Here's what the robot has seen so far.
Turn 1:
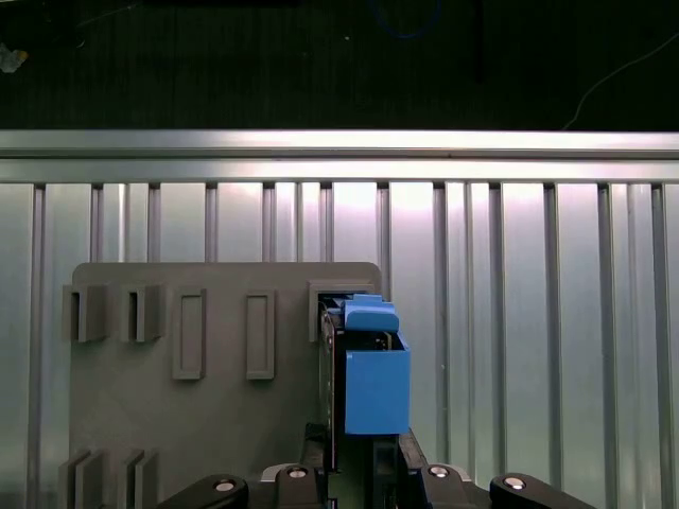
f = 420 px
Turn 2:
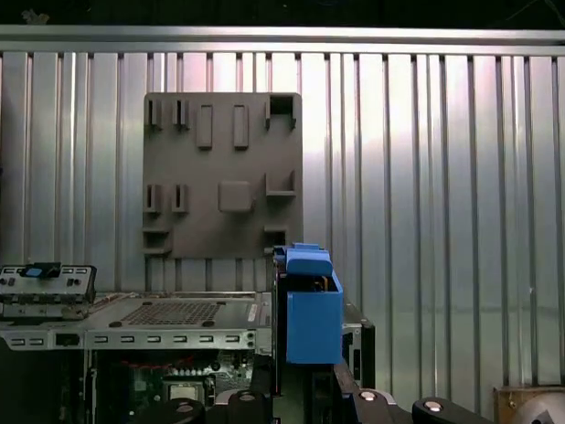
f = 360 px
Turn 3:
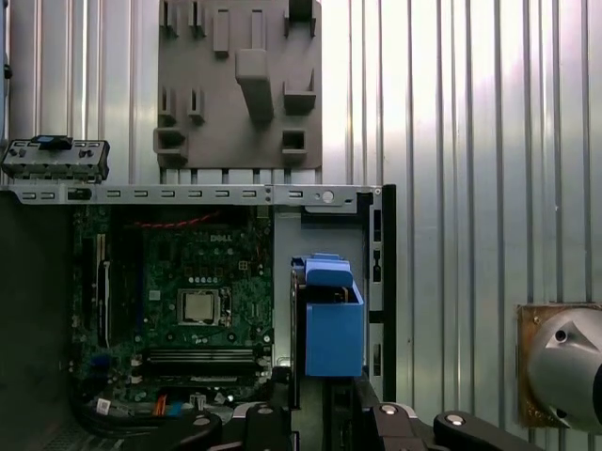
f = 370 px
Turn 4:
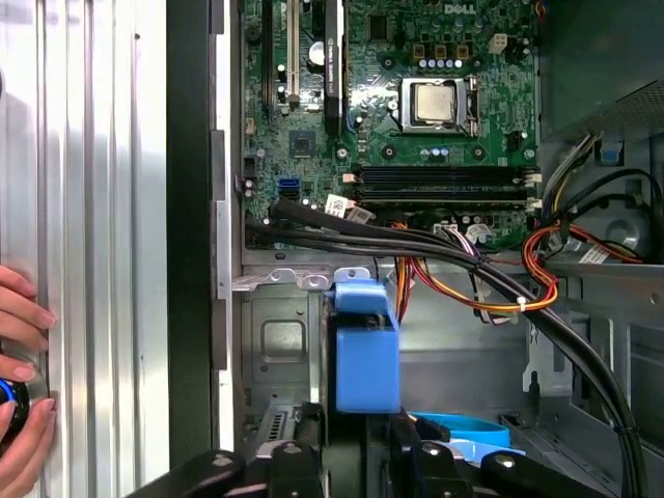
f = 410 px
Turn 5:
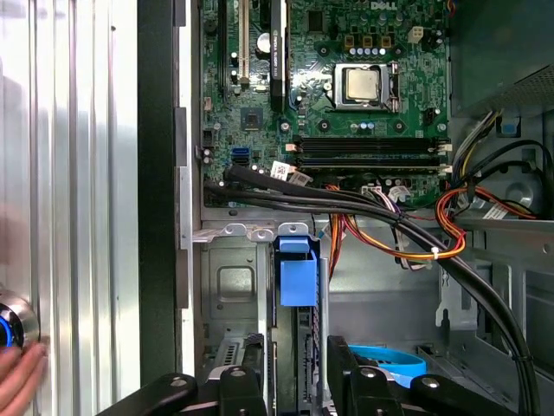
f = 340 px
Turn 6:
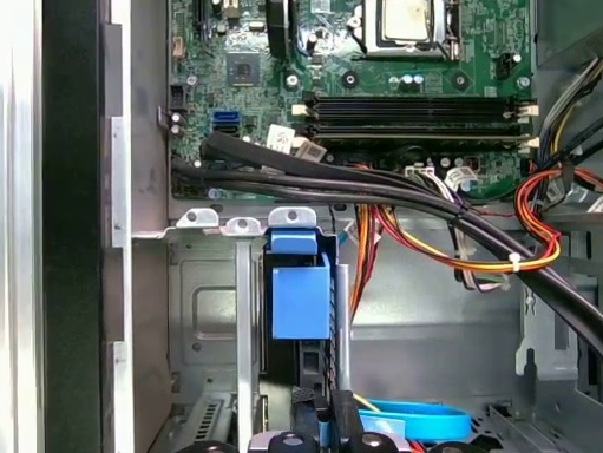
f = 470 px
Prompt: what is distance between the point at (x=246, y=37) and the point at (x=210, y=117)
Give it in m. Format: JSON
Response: {"value_m": 0.059}

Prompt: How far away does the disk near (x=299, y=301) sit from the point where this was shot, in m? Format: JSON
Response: {"value_m": 0.168}

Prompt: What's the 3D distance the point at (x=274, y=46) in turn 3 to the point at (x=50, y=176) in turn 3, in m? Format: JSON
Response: {"value_m": 0.300}

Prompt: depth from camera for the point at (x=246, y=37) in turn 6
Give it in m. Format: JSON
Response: {"value_m": 0.307}

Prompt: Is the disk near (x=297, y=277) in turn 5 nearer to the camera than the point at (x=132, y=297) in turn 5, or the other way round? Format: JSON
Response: {"value": "disk near (x=297, y=277) in turn 5"}

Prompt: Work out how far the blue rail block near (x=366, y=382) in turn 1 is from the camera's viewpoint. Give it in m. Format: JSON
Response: {"value_m": 0.124}

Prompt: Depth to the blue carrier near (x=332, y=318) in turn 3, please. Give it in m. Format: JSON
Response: {"value_m": 0.125}

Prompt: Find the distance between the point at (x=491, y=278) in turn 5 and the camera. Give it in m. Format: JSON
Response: {"value_m": 0.348}

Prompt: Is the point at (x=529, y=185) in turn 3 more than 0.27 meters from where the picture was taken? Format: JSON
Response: {"value": true}

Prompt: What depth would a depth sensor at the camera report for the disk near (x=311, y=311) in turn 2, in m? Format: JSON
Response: {"value_m": 0.121}

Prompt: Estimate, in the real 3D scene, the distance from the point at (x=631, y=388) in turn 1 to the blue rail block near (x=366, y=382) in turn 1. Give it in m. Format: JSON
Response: {"value_m": 0.269}

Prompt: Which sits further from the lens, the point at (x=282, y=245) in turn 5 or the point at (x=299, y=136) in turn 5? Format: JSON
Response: {"value": "point at (x=299, y=136) in turn 5"}

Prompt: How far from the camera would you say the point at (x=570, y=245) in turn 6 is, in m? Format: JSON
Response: {"value_m": 0.278}

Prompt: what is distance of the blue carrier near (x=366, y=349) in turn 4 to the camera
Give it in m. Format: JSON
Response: {"value_m": 0.129}

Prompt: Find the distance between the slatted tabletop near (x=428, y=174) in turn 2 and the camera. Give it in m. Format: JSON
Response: {"value_m": 0.489}

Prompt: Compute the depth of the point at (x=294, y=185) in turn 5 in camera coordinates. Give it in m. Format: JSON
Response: {"value_m": 0.263}

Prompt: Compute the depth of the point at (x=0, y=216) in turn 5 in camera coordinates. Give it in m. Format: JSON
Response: {"value_m": 0.344}

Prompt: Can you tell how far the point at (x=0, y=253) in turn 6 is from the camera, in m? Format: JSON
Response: {"value_m": 0.319}

